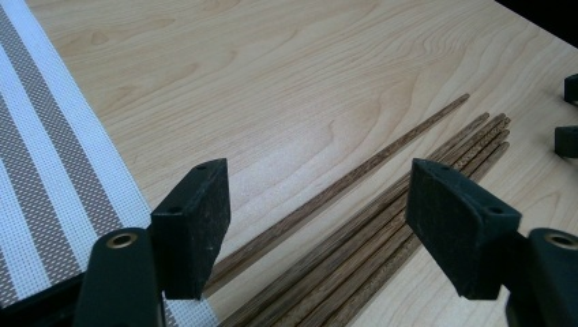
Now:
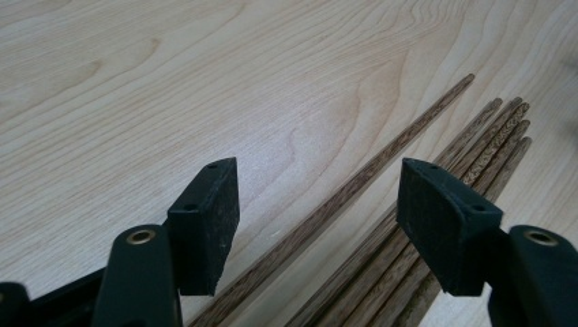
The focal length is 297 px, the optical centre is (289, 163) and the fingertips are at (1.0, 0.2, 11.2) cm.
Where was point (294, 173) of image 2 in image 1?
[333, 148]
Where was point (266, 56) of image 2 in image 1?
[313, 69]
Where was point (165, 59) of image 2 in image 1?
[241, 65]
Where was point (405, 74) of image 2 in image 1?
[416, 90]
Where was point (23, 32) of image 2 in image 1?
[145, 40]
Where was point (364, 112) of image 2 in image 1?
[384, 114]
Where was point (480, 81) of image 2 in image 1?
[474, 99]
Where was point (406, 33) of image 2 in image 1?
[419, 60]
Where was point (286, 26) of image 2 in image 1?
[328, 48]
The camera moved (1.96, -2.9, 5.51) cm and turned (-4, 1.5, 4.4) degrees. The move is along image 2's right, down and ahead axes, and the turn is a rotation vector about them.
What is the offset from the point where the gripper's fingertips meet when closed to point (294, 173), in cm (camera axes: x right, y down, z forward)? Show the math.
Match in image 1: (333, 148)
Lens distortion: small
With the camera's turn undone = (333, 148) rotated by (4, -1.5, -4.4) degrees = (323, 124)
Parallax in y = 124 - 173 = -49 px
Pixels from centre = 124 - 163 = -39 px
Depth = (focal length * move down - pixels from centre * move ahead) / parallax = (297 * (-2.9) - (-39) * 5.51) / (-49) = (-861.3 - (-214.89)) / (-49) = -646.41 / (-49) = 13.2 cm
Right of the camera = (x - centre x) * depth / focal length = (294 - 289) * 13.2 / 297 = 0.2 cm
Down from the camera = (y - centre y) * depth / focal length = (173 - 163) * 13.2 / 297 = 0.4 cm
From the fingertips = (right, down, depth) - fingertips = (0.2, 0.4, 13.2) - (1.0, 0.2, 11.2) = (-0.8, 0.2, 2.0) cm
Would closing now pinch that exact spot? no
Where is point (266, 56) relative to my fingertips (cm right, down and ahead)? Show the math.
Match in image 1: (313, 69)
Lens distortion: small
With the camera's turn undone = (313, 69) rotated by (4, -1.5, -4.4) degrees = (297, 44)
Parallax in x = 297 - 266 = 31 px
Pixels from centre = 297 - 289 = 8 px
Depth = (focal length * move right - pixels from centre * move ahead) / parallax = (297 * 1.96 - 8 * 5.51) / 31 = (582.12 - 44.08) / 31 = 538.04 / 31 = 17.4 cm
Right of the camera = (x - centre x) * depth / focal length = (266 - 289) * 17.4 / 297 = -1.3 cm
Down from the camera = (y - centre y) * depth / focal length = (56 - 163) * 17.4 / 297 = -6.3 cm
From the fingertips = (right, down, depth) - fingertips = (-1.3, -6.3, 17.4) - (1.0, 0.2, 11.2) = (-2.3, -6.5, 6.2) cm
Would closing now pinch that exact spot? no
